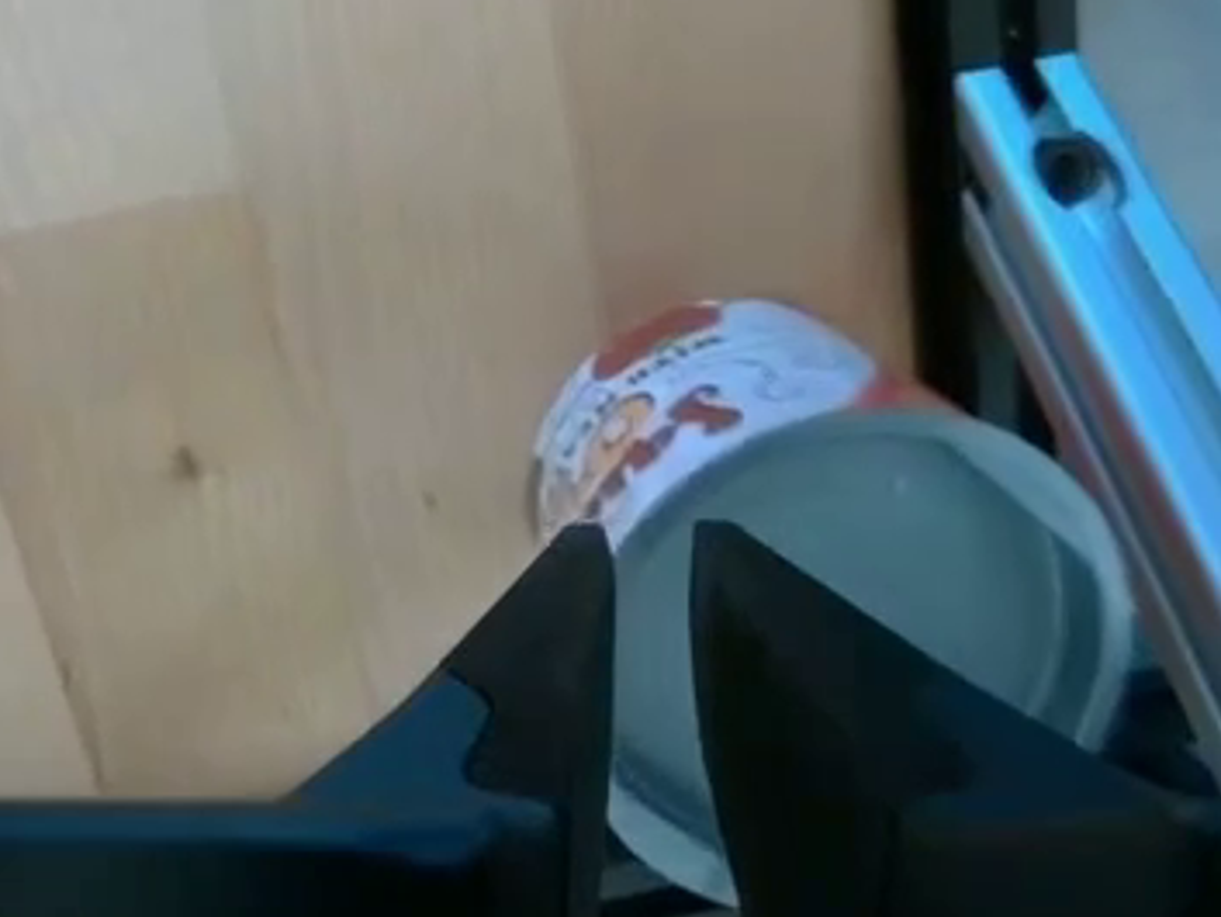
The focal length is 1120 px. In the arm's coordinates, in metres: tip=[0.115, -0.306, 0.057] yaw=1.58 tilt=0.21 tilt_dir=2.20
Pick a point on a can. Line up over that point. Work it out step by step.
Can: pixel (866, 555)
Where the gripper would land: (556, 455)
Error right in the image ~ 0.031 m
Error up in the image ~ -0.006 m
Image right, in the arm's axes = (cos(yaw), sin(yaw)) = (cos(1.58), sin(1.58)) = (-0.009, 1.000)
Image up, in the arm's axes = (-sin(yaw), cos(yaw)) = (-1.000, -0.009)
Move = error right * image right + error up * image up = 0.031 * (-0.009, 1.000) + (-0.006) * (-1.000, -0.009) = (0.006, 0.031) m
Target = tip + move = (0.115, -0.306) + (0.006, 0.031) = (0.121, -0.275) m
Length of the move = sqrt(0.006**2 + 0.031**2) = 0.032 m
Lined up to begin with (within 0.02 m)? 0.032 >= 0.02, so no
